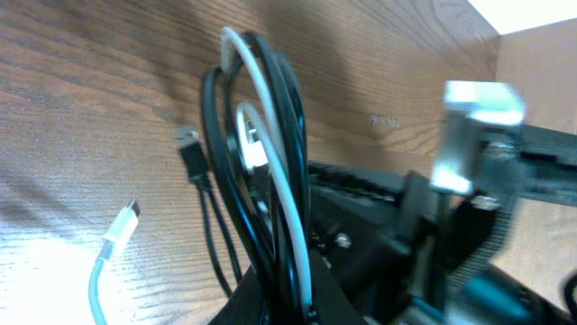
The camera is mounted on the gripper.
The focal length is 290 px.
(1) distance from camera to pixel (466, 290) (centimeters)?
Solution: 12.9 centimeters
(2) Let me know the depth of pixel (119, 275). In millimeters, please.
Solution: 247 millimeters
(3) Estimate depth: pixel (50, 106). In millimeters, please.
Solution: 209 millimeters
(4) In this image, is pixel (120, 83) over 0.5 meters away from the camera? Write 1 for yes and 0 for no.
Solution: 0
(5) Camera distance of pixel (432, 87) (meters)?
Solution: 0.570 meters
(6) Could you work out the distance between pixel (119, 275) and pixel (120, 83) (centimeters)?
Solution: 16.1 centimeters
